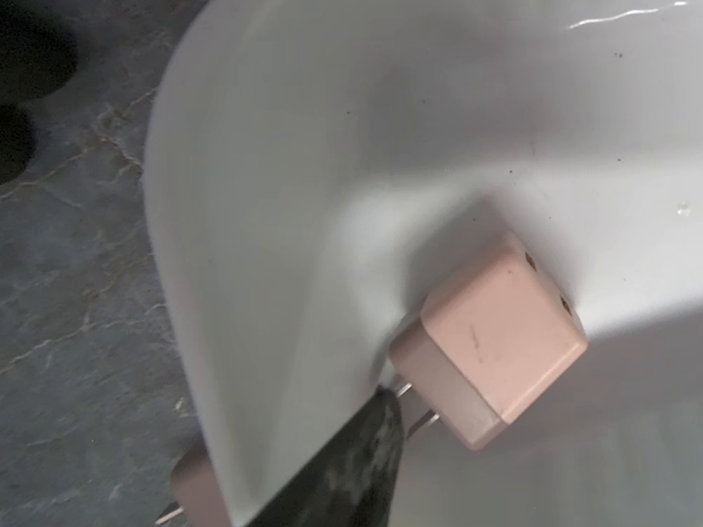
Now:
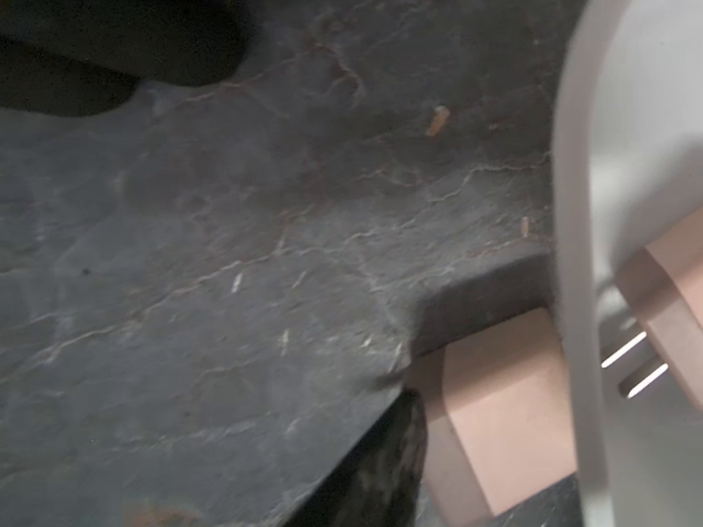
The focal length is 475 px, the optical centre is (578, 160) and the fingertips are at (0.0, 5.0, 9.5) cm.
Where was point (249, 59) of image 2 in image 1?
[39, 160]
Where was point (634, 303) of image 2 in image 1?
[391, 348]
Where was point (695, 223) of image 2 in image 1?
[471, 264]
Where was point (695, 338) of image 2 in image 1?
[452, 378]
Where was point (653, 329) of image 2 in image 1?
[409, 372]
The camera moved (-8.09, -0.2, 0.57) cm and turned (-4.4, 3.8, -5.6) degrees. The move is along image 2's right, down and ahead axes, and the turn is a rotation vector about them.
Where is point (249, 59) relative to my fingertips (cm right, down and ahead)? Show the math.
Match in image 1: (39, 160)
Lens distortion: small
With the camera's turn undone = (39, 160) rotated by (4.4, -3.8, 5.6) degrees = (-39, 63)
Shift in x = -39 − 249 = -288 px
Pixels from centre = -39 − 578 = -617 px
Depth = (focal length × move right − pixels from centre × move ahead) / shift = (475 × (-8.09) − (-617) × 0.57) / (-288) = (-3842.75 − (-351.69)) / (-288) = -3491.06 / (-288) = 12.1 cm
Right of the camera ≈ -8.4 cm
Down from the camera ≈ -2.4 cm
Offset = (right, down, depth) − fingertips = (-8.4, -2.4, 12.1) − (0.0, 5.0, 9.5) = (-8.4, -7.4, 2.6) cm
Between the fingers? no
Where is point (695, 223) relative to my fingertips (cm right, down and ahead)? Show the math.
Match in image 1: (471, 264)
Lens distortion: small
With the camera's turn undone = (471, 264) rotated by (4.4, -3.8, 5.6) degrees = (431, 215)
Shift in x = 431 − 695 = -264 px
Pixels from centre = 431 − 578 = -147 px
Depth = (focal length × move right − pixels from centre × move ahead) / shift = (475 × (-8.09) − (-147) × 0.57) / (-264) = (-3842.75 − (-83.79)) / (-264) = -3758.96 / (-264) = 14.2 cm
Right of the camera = (x − centre x) × depth / focal length = (695 − 578) × 14.2 / 475 = 3.5 cm
Down from the camera = (y − centre y) × depth / focal length = (223 − 160) × 14.2 / 475 = 1.9 cm
Offset = (right, down, depth) − fingertips = (3.5, 1.9, 14.2) − (0.0, 5.0, 9.5) = (3.5, -3.1, 4.7) cm
Between the fingers? no
